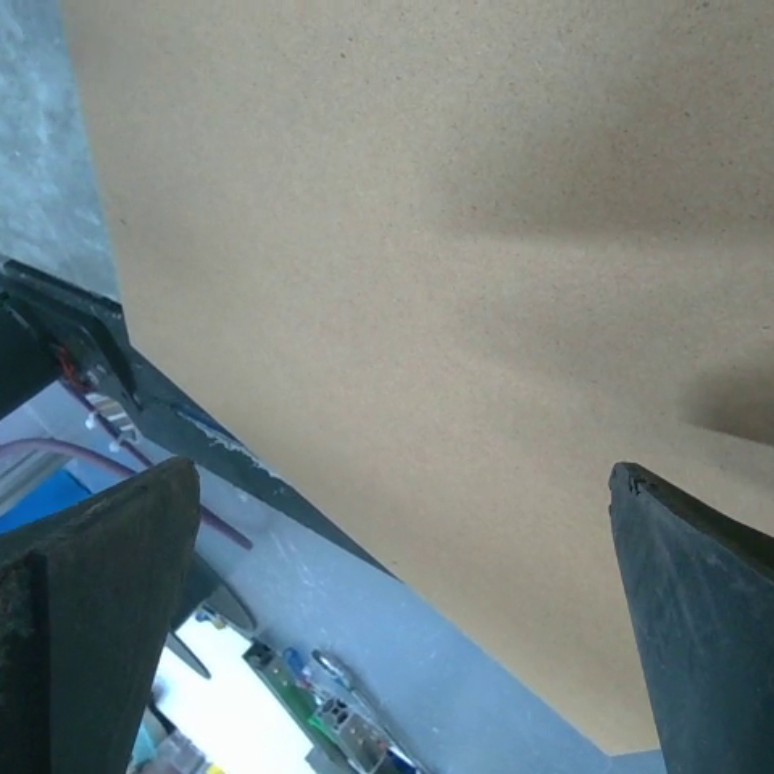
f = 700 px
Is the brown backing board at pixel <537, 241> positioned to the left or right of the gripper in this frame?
Right
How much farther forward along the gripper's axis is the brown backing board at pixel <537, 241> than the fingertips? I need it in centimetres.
4.1 cm
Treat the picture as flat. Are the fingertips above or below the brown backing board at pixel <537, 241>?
Below
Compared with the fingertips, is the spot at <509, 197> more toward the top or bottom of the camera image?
Top
